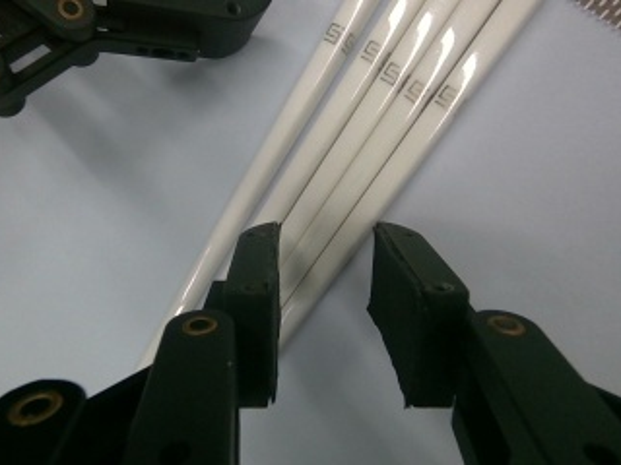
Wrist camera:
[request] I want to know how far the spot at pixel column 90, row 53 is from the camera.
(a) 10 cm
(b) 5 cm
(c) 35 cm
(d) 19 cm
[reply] a
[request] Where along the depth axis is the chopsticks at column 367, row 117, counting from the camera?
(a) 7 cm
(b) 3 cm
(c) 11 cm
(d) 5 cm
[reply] c
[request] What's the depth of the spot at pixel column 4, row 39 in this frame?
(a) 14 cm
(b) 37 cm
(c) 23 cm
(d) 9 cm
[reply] d
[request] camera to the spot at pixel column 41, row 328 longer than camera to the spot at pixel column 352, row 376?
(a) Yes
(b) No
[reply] a
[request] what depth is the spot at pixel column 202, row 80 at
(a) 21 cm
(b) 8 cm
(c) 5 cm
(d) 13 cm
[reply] d
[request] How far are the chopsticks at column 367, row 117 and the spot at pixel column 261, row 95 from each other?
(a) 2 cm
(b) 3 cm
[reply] b
